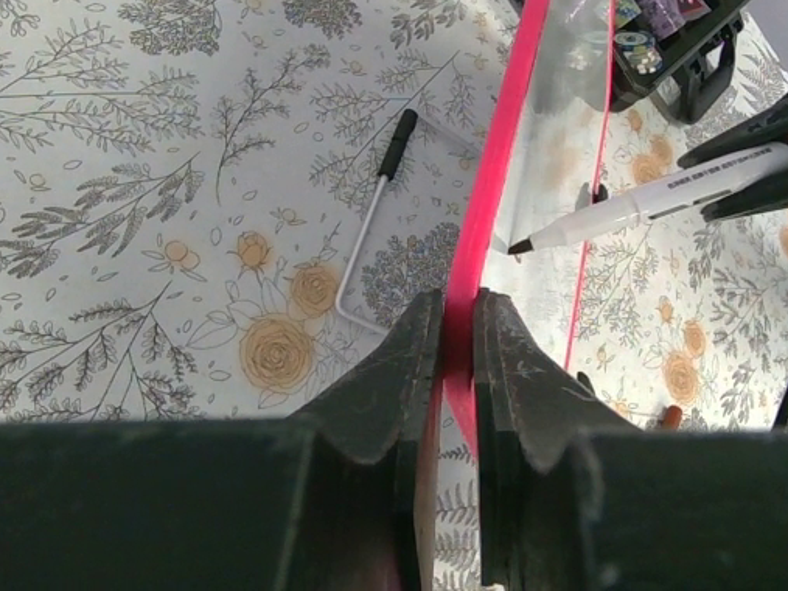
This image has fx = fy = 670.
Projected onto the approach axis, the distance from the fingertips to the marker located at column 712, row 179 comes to 4.3 cm.
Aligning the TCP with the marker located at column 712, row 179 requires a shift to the right.
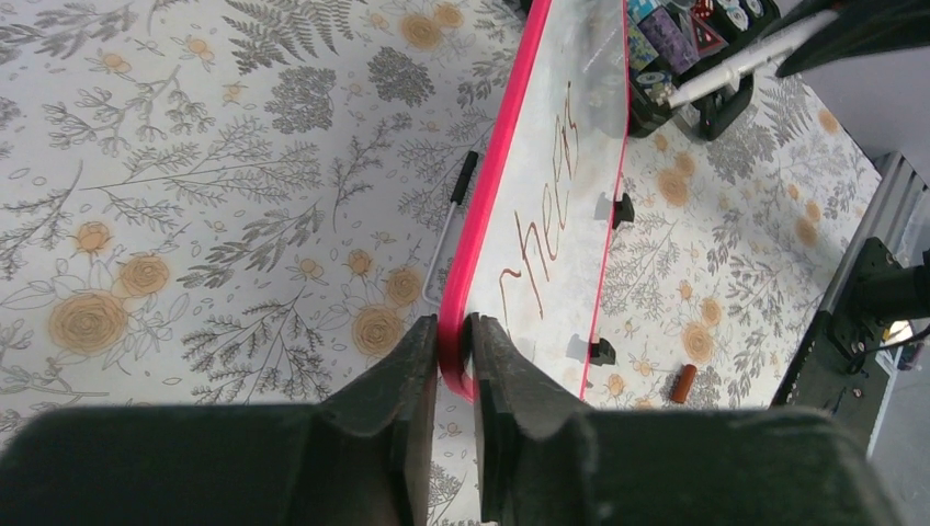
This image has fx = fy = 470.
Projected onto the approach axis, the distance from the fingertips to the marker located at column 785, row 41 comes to 13.3 cm.
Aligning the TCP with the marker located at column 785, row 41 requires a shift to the right.
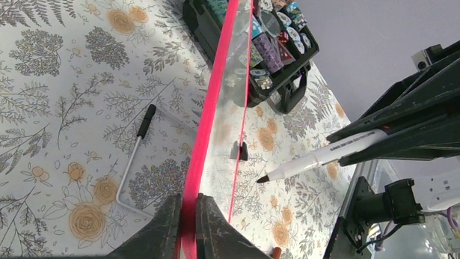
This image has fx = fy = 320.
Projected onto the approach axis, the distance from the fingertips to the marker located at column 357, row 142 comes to 4.6 cm.
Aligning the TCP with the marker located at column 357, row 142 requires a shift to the right.
